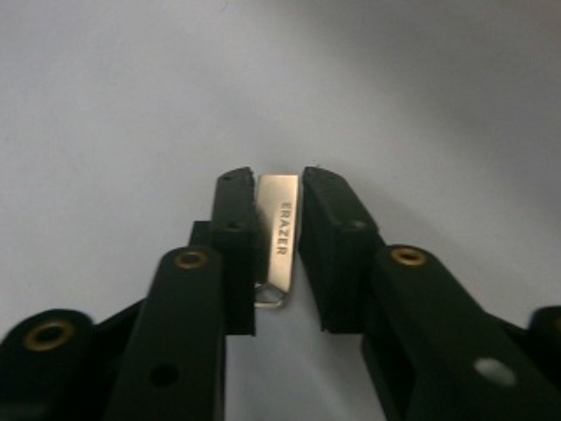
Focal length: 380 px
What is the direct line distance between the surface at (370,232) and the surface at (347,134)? Around 52 mm.
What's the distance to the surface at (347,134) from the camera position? Around 122 mm.
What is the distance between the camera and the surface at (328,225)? Around 81 mm.
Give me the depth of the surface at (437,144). Around 118 mm.
